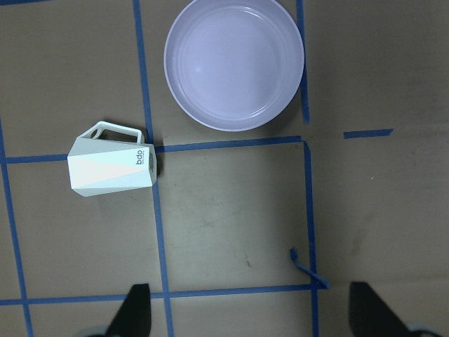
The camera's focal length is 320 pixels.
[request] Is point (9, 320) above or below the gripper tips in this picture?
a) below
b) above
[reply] a) below
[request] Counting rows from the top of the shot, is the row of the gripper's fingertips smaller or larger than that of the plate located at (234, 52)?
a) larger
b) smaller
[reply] a) larger
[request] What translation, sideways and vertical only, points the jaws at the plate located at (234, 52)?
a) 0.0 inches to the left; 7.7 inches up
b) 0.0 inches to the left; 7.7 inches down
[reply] a) 0.0 inches to the left; 7.7 inches up
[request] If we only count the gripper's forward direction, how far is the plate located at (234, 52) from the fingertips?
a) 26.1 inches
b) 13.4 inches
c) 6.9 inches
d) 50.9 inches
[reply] b) 13.4 inches
